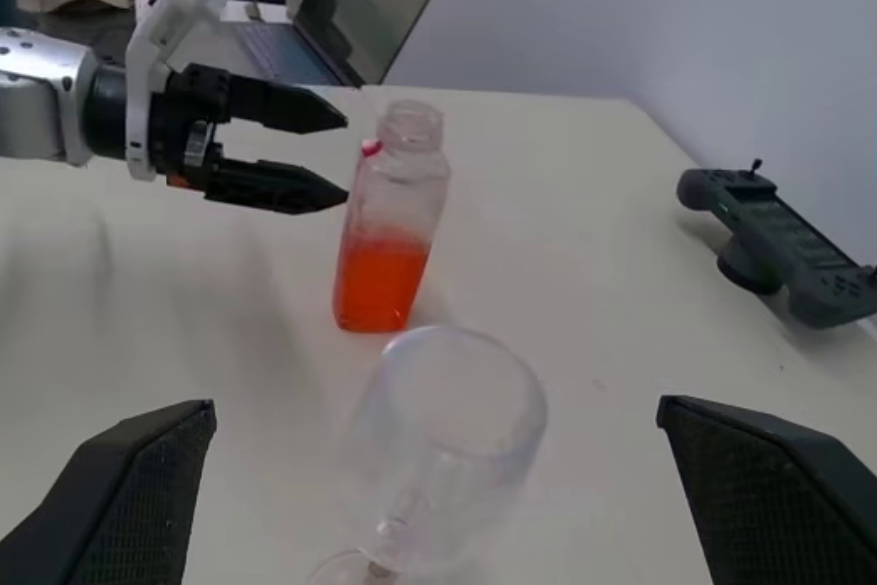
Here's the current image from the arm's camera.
**Please, the length of the bottle? [millimeters] Tell me briefly.**
close to 161 mm

**Please report the distance between the lens and the bottle. [millimeters] Tell me briefly.**
The depth is 378 mm.

